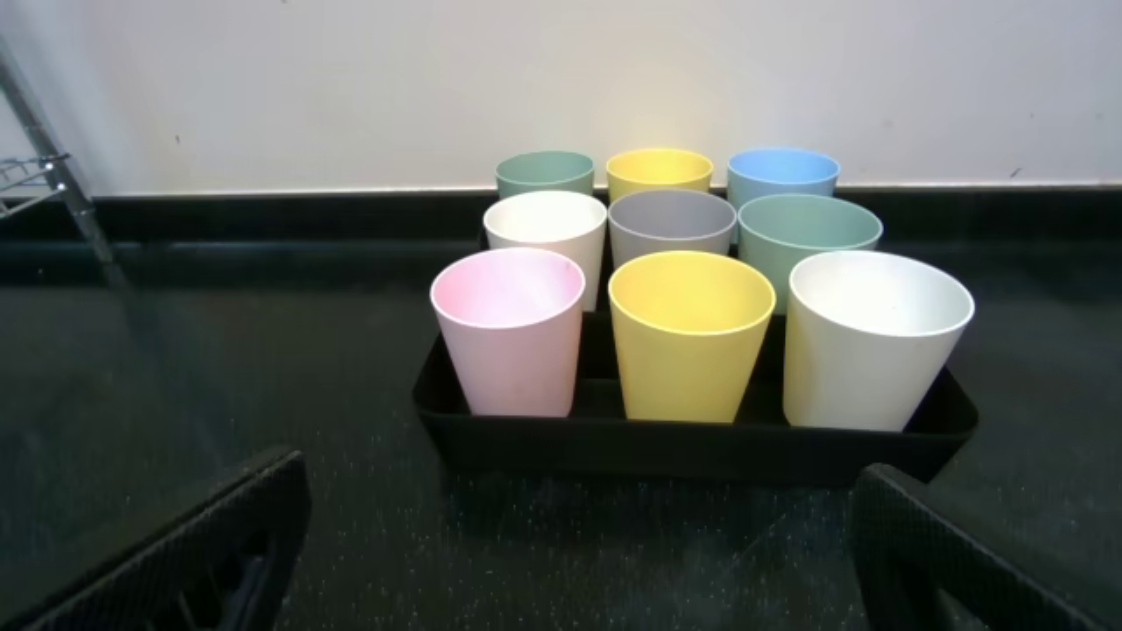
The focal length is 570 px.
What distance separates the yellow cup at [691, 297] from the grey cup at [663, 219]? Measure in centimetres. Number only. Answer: 8.6
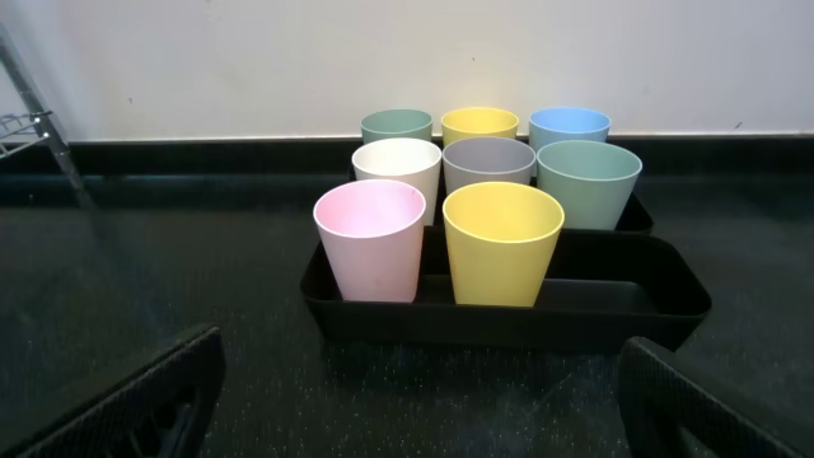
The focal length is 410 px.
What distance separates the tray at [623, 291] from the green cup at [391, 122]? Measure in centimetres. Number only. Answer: 28.4
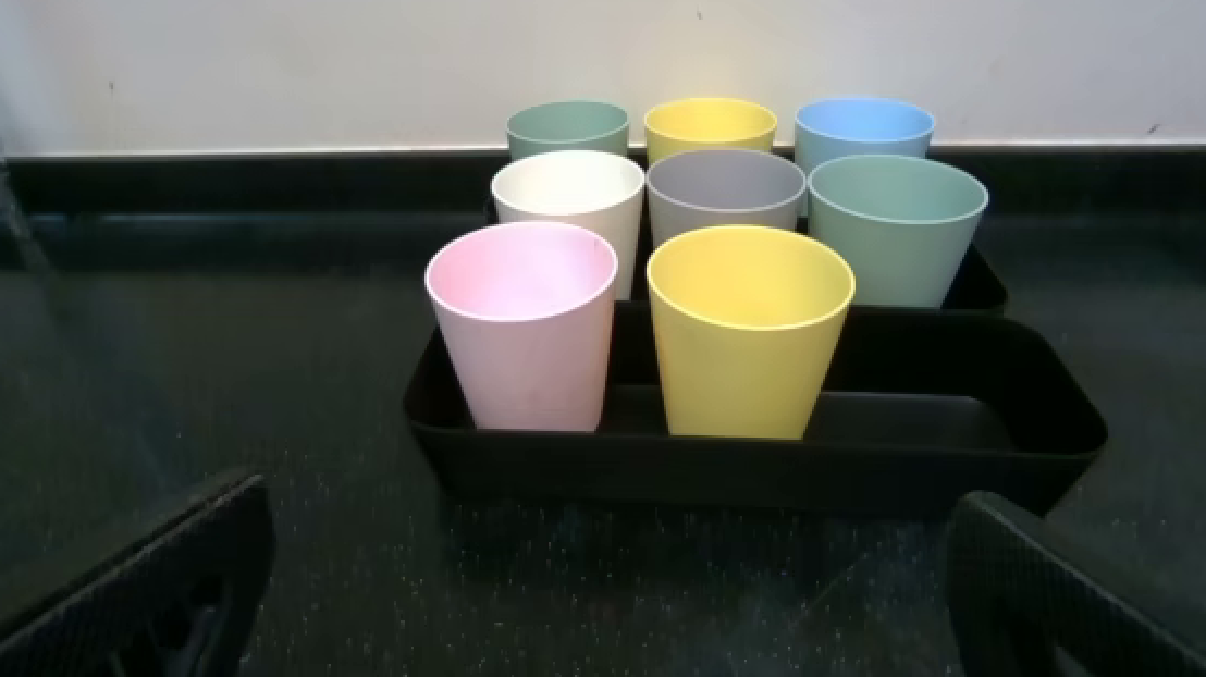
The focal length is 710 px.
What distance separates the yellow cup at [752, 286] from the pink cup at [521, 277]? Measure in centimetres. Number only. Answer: 9.7
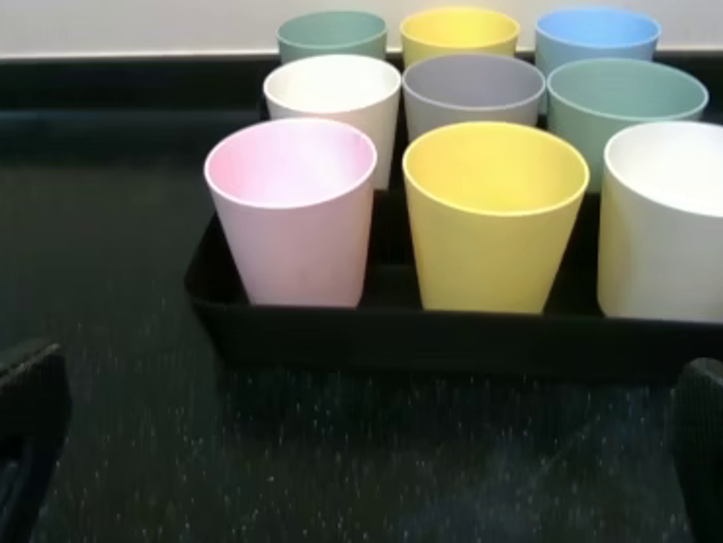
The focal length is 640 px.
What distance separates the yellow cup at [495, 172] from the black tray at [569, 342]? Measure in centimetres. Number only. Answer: 8.2
